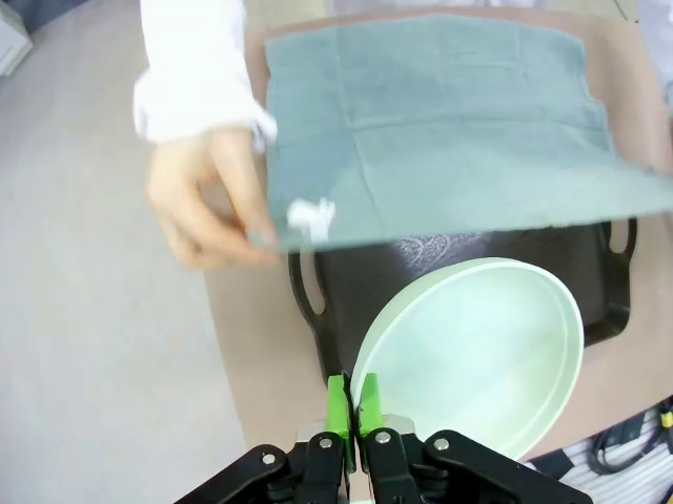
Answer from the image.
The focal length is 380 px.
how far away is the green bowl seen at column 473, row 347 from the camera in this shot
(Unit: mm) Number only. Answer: 163
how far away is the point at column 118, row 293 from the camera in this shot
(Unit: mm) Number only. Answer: 1313
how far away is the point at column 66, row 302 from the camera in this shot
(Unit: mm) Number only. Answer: 1321
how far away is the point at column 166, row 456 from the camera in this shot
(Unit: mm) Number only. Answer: 1346
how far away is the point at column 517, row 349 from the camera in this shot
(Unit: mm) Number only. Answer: 162
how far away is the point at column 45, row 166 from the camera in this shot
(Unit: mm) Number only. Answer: 1294
